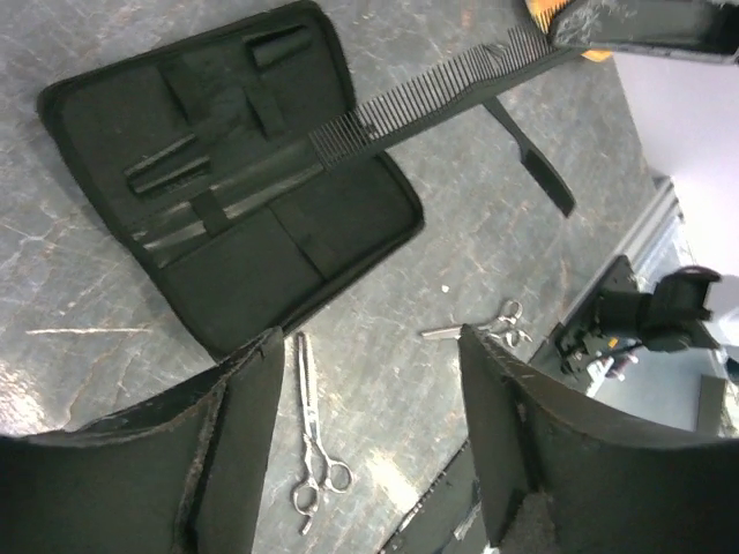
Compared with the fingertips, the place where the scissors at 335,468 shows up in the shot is lower.
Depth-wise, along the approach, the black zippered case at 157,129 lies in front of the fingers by 0.186 m.
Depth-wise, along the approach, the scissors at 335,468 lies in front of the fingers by 0.043 m.
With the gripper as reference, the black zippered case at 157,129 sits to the left.
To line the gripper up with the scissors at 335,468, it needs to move 0.034 m left.
